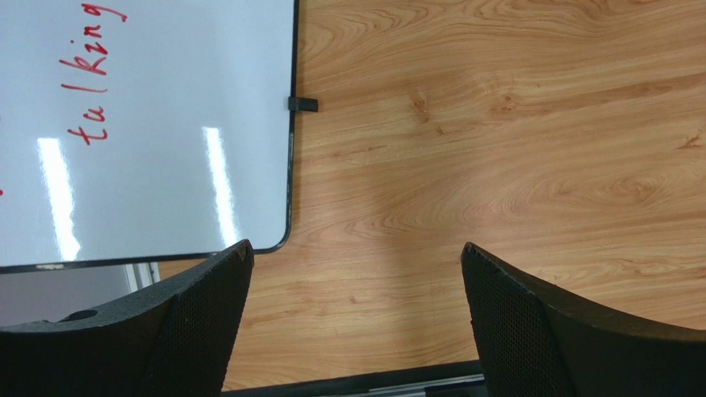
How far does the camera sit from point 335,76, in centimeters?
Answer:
38.4 cm
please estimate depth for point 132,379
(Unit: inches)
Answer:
2.7 in
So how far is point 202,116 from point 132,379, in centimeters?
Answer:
30.5 cm
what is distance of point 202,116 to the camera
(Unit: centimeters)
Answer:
33.3 cm
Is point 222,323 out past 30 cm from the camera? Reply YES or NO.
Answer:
NO
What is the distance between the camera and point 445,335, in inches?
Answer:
15.8 in
